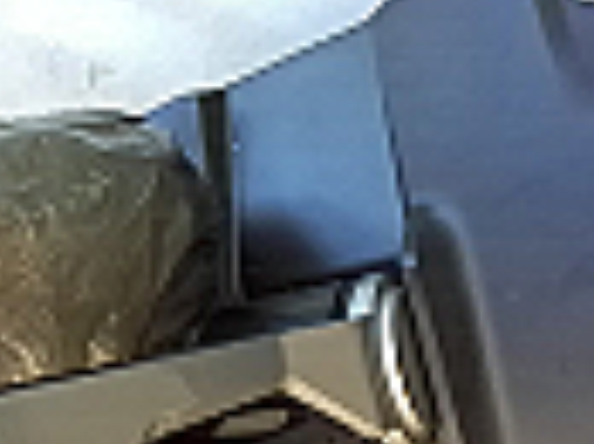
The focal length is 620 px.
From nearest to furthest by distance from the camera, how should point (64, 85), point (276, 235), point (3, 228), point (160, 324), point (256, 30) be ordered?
1. point (3, 228)
2. point (160, 324)
3. point (276, 235)
4. point (256, 30)
5. point (64, 85)

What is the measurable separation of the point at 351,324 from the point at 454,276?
0.113m

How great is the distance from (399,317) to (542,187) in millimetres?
139

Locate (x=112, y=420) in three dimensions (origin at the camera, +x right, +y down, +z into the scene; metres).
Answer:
(-0.069, 0.074, 0.225)

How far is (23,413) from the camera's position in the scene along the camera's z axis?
0.190 meters

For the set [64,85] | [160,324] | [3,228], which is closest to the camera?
[3,228]

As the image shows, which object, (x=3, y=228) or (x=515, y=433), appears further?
(x=515, y=433)

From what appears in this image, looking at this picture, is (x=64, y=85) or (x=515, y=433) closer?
(x=515, y=433)

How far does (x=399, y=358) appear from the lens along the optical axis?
0.435 meters

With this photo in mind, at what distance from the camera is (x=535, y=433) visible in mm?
449

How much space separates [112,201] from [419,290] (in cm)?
23.4

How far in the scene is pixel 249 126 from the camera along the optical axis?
626mm

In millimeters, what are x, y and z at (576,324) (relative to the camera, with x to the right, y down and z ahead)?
(188, 70, 448)

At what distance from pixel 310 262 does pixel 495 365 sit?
17.1cm

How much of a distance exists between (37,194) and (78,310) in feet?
0.253

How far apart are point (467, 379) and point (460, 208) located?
12.5 centimetres

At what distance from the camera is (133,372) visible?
23.7cm

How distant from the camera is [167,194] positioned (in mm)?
424

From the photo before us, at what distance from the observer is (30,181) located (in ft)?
1.181

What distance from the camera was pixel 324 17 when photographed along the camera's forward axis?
852 mm

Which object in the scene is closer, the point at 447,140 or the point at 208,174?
the point at 447,140

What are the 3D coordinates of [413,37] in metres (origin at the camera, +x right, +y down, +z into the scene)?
(0.094, -0.152, 0.520)

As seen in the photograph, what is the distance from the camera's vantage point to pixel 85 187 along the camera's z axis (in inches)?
14.97
